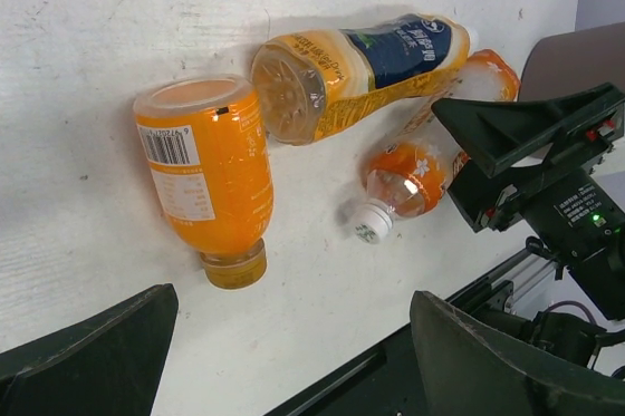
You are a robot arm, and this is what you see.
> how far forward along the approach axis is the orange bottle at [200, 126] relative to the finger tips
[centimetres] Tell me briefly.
Still 8.9 centimeters.
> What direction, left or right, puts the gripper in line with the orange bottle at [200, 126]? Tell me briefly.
Should be left.
